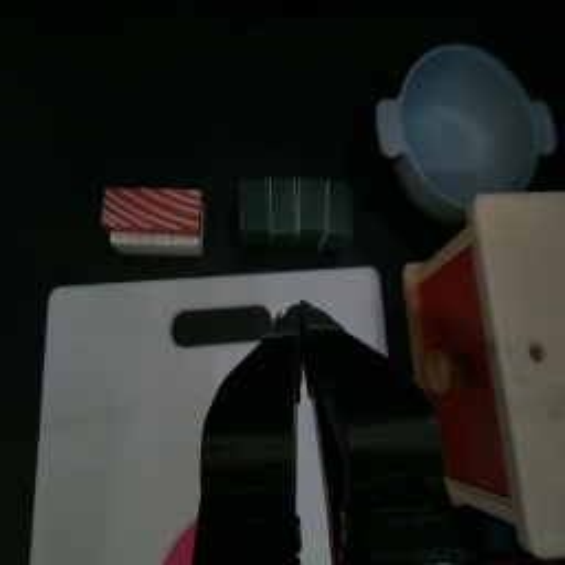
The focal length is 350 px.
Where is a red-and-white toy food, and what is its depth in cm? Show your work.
Position in the image: (151, 215)
Edge pixels: (102, 221), (201, 221)
Size in the image = 201 - 102 = 99 px
Real size ~ 8.2 cm
Distance = focal length * real size / size in the image = 350 * 8.2 / 99 = 29.0 cm
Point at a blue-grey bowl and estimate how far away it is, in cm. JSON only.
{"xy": [466, 129], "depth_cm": 35.4}
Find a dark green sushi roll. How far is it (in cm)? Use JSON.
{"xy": [294, 208], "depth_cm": 28.4}
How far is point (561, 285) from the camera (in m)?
0.206
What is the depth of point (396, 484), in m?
0.070
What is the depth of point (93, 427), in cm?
27.2
